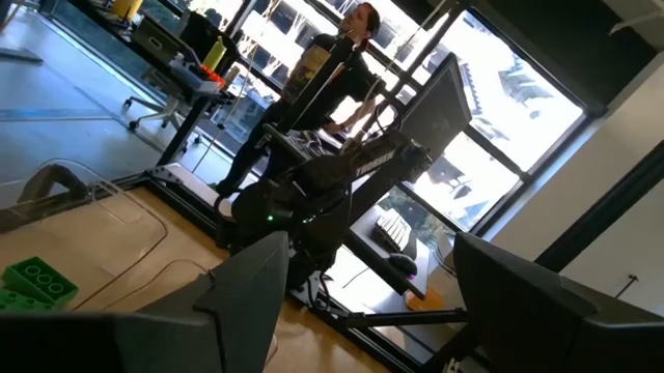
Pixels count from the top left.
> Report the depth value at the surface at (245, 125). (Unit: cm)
The camera is 339.0 cm from the surface at (245, 125).
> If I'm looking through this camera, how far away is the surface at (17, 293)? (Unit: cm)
It's roughly 35.2 cm from the lens.
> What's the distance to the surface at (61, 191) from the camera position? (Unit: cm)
Close to 50.9 cm.
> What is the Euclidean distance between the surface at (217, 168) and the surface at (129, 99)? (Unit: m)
Roughly 1.070 m.
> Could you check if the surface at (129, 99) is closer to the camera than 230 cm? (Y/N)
N.
